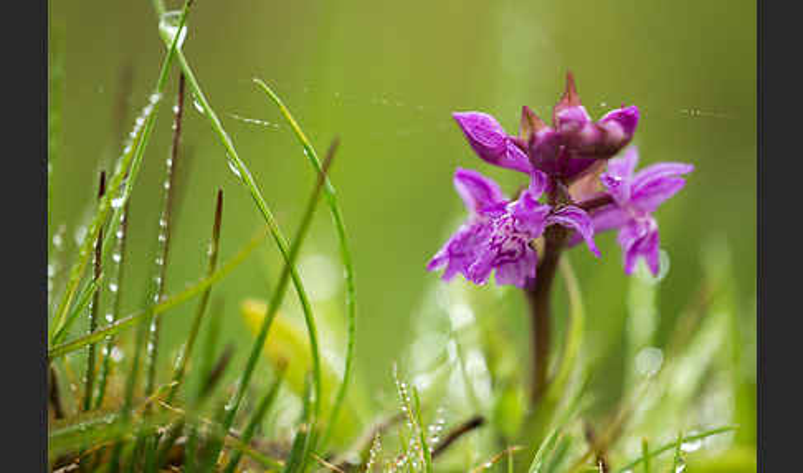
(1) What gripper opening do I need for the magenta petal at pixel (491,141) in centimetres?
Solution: approximately 0.4 cm
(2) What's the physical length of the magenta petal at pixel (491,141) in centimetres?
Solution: approximately 1.2 cm
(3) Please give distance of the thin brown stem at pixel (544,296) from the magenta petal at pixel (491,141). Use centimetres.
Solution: approximately 3.0 cm
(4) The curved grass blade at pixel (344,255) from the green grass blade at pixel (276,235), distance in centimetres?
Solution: approximately 0.8 cm
